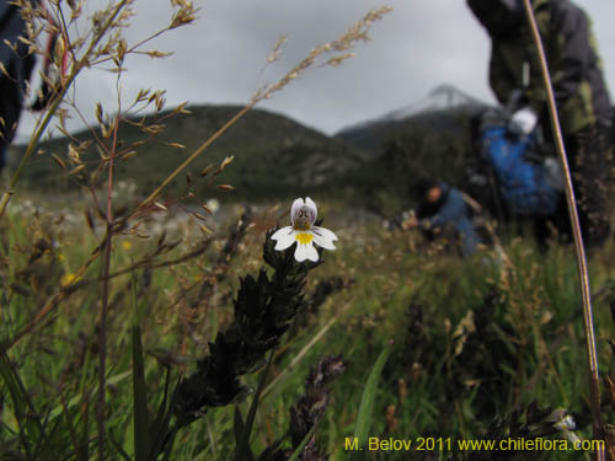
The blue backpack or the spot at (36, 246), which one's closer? The spot at (36, 246).
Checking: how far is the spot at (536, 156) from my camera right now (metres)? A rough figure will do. 2.7 meters.
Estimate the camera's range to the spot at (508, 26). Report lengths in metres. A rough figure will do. 3.0 meters.
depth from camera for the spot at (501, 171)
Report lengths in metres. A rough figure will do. 2.7 meters.
